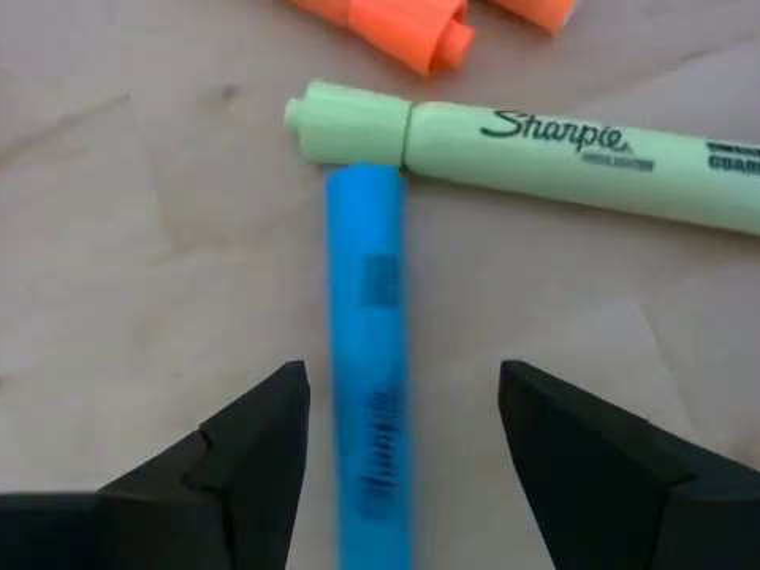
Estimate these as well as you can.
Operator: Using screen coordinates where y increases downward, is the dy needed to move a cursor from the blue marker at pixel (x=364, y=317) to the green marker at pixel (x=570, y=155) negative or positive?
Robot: Negative.
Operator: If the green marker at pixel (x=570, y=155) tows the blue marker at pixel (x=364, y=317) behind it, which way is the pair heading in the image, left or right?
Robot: Right.
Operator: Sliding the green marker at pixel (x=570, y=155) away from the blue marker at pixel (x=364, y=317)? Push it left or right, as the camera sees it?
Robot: Right.
